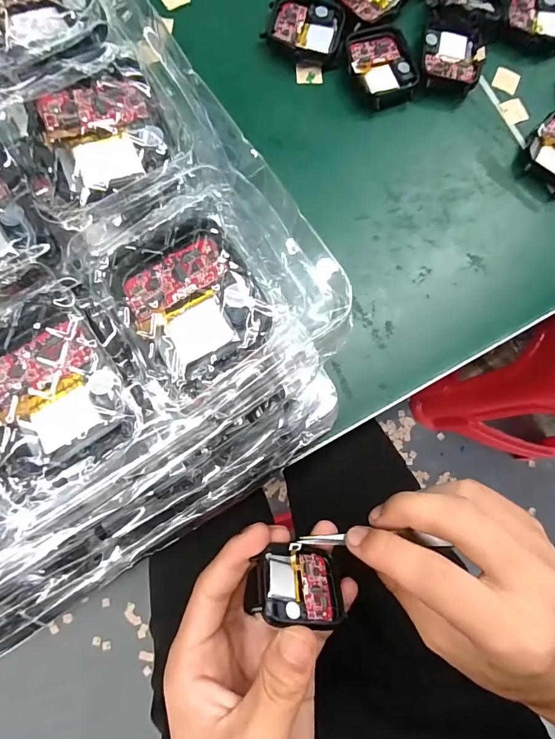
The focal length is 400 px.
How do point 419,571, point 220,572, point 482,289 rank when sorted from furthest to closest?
point 482,289 > point 220,572 > point 419,571

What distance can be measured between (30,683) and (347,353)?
0.984 metres

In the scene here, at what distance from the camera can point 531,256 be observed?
23.4cm

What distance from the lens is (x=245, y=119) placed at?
23.0cm

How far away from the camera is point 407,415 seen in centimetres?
95.6

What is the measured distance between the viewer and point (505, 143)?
0.242 m

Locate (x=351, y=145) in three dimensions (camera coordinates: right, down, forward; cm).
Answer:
(4.4, -13.3, 23.7)

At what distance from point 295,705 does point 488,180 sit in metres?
0.292

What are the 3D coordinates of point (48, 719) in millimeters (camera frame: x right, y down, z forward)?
(-445, 679, 774)

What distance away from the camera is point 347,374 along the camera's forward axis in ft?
0.713

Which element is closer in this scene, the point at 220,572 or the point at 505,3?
the point at 220,572

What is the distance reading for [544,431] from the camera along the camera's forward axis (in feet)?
3.396

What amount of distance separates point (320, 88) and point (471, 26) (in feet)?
0.314

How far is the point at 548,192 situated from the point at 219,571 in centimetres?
28.4

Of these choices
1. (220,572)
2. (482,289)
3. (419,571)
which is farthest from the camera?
(482,289)

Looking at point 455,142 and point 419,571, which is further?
point 455,142

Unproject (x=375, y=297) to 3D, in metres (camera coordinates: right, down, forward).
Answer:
(0.055, -0.041, 0.224)

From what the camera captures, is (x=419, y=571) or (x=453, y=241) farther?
(x=453, y=241)

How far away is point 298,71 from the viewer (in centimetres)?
23.9

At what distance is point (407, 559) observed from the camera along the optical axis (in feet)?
0.578

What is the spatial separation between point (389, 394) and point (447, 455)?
84.2 cm

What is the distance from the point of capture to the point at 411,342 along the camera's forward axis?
0.723ft

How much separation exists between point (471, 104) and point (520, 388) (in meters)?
0.583
